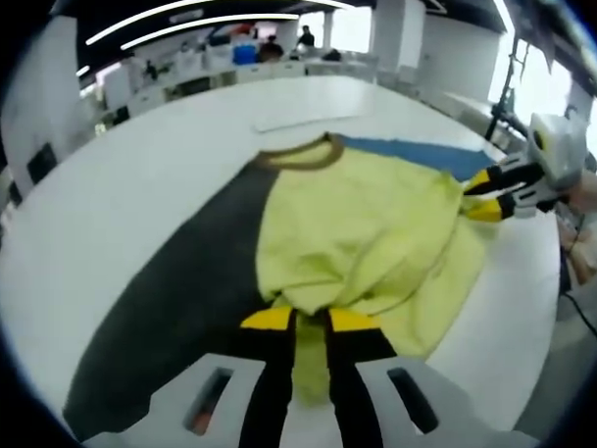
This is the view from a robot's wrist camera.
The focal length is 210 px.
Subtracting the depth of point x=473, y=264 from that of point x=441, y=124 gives 13.2 inches.
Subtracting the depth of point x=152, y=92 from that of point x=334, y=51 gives 34.0 inches.
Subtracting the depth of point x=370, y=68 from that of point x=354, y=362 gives -77.5 inches.
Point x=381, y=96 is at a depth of 25.2 inches.
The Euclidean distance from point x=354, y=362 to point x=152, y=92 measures 90.7 inches.
